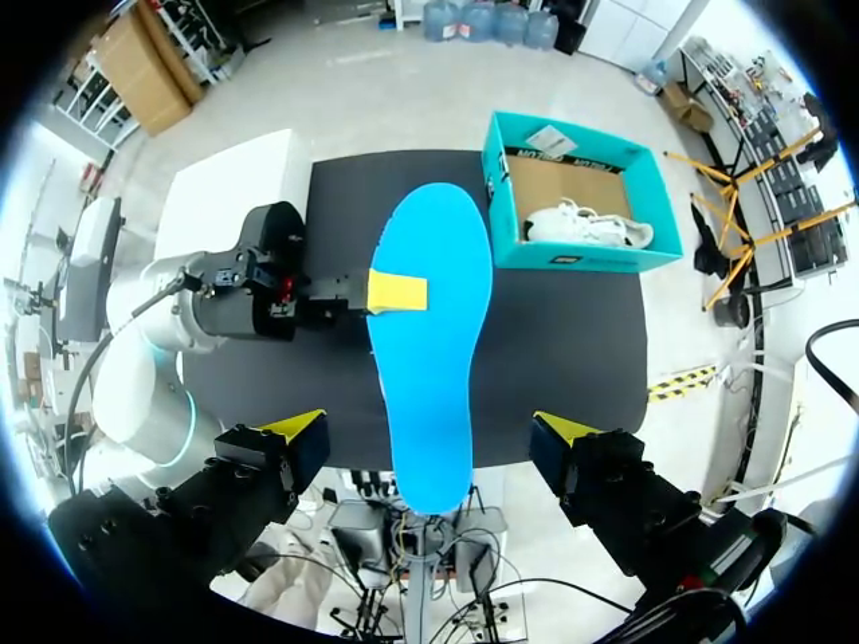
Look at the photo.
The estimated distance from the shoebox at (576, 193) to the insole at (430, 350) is sixty centimetres.
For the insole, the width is seven centimetres.
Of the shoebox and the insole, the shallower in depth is the insole.
